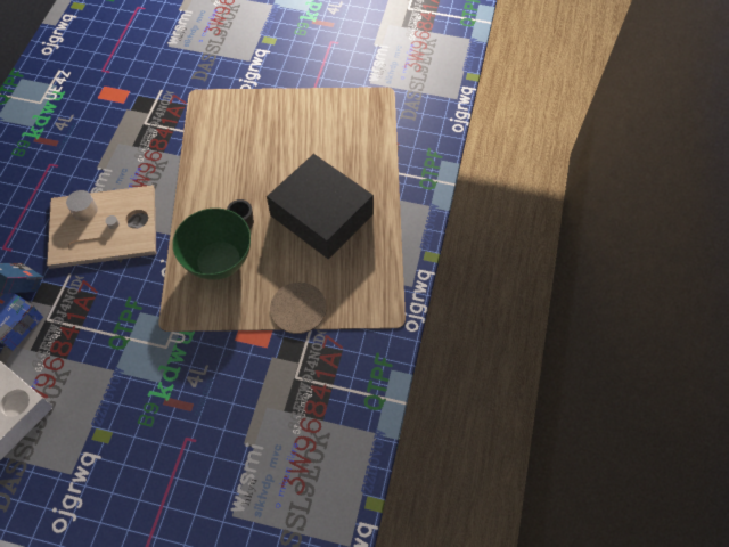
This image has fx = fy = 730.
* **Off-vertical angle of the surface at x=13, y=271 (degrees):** 34
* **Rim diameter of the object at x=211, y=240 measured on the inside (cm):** 11.4
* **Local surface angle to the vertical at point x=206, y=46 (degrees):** 90
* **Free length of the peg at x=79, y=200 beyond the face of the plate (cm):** 2.9
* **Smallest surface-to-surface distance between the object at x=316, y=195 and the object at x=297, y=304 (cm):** 5.3
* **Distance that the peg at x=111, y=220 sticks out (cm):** 1.3
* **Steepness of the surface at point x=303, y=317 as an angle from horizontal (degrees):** 0
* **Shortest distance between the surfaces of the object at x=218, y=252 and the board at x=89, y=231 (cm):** 5.9
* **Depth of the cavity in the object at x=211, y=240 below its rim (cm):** 5.9
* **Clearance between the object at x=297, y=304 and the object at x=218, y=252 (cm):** 6.6
